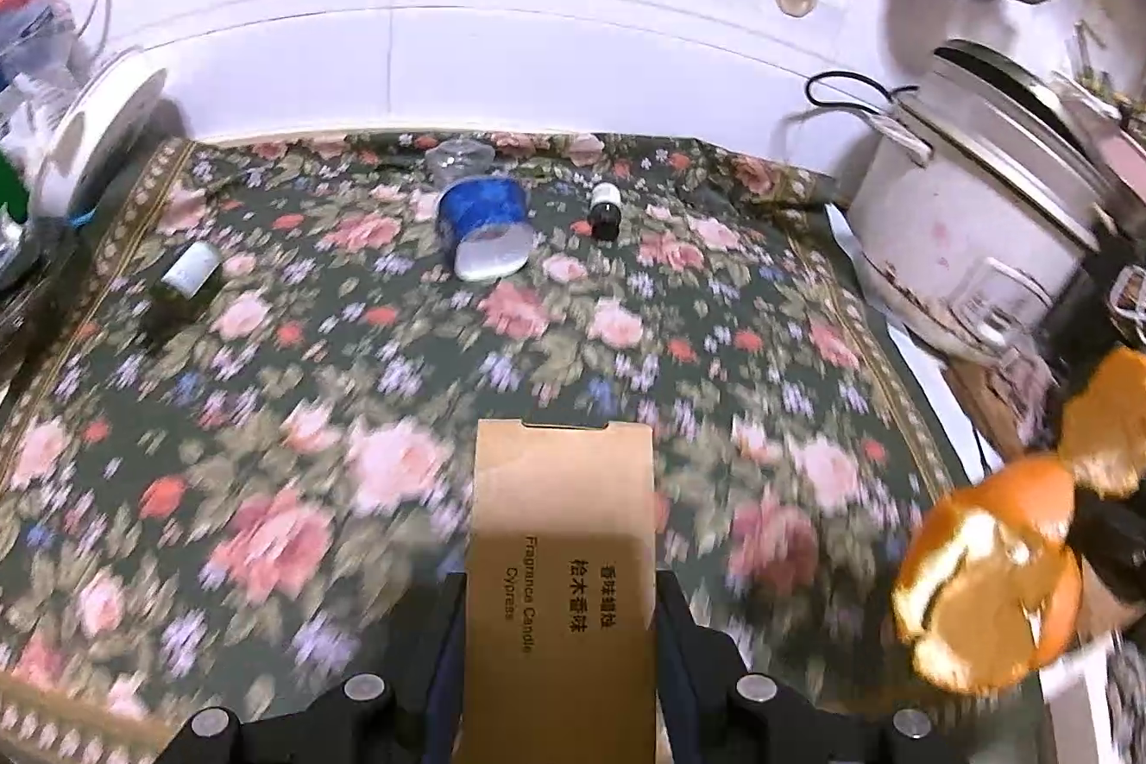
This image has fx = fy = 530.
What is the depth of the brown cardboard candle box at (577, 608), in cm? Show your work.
True size ≈ 3.9 cm
Edges: (464, 605), (653, 611)
Size in the image = sqrt((653 - 464)^2 + (611 - 605)^2) = 189 px
Distance = focal length * true size / size in the image = 530 * 3.9 / 189 = 10.9 cm
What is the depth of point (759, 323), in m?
0.387
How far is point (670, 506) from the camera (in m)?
0.276
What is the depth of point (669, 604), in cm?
10.2
